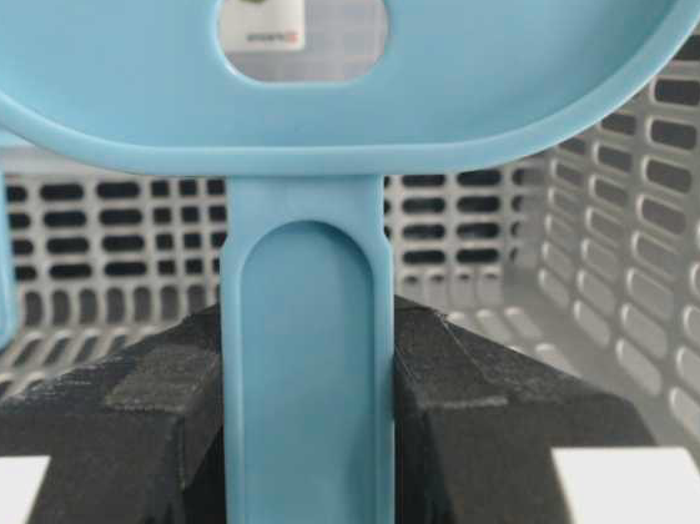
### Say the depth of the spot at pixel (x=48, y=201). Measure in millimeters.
It's 401 millimeters away.

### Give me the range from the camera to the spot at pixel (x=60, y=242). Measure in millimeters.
Approximately 411 millimeters.

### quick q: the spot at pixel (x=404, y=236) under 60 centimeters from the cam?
Yes

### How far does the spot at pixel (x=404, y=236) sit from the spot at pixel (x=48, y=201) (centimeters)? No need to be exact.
Best guess: 19 centimeters.

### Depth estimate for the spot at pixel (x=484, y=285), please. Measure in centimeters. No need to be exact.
The camera is 43 centimeters from the spot at pixel (x=484, y=285).

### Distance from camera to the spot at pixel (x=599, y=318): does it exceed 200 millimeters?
Yes

